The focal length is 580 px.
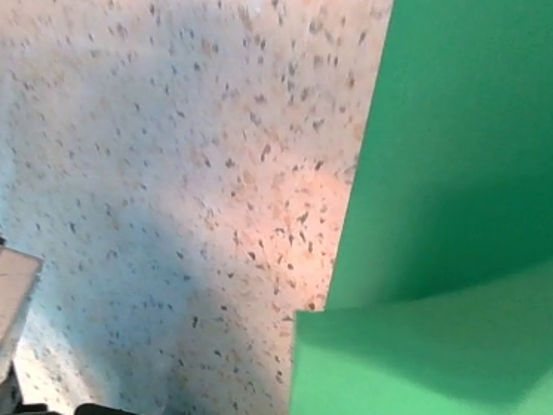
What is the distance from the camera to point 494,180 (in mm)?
120

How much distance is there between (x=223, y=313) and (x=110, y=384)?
77 millimetres

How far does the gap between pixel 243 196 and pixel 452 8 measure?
0.234ft

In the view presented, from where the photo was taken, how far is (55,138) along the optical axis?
223mm

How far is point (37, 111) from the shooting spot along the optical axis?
0.230 metres

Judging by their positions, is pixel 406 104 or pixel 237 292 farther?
pixel 237 292

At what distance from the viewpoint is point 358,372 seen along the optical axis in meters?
0.144

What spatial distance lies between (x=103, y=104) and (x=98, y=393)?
4.57 inches

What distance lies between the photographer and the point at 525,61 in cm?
11.4

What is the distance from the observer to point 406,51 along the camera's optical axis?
12.9 cm

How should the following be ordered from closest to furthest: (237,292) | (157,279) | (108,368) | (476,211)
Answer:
(476,211) → (237,292) → (157,279) → (108,368)

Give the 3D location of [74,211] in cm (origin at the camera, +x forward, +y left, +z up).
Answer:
(22.1, 7.9, -0.1)

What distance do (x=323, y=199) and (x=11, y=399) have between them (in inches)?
4.81

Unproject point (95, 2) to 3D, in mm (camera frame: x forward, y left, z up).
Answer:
(196, 61, 69)

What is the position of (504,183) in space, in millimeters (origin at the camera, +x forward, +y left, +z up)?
(119, -45, 5)

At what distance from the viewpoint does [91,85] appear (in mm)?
203

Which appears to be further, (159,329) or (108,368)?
(108,368)

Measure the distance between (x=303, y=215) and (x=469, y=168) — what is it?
0.044m

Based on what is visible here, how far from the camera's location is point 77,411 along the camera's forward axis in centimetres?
16.4

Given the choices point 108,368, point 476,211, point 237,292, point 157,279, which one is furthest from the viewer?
point 108,368

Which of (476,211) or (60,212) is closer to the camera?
(476,211)

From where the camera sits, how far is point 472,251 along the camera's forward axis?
4.90 inches

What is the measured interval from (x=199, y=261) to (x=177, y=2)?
0.077 m
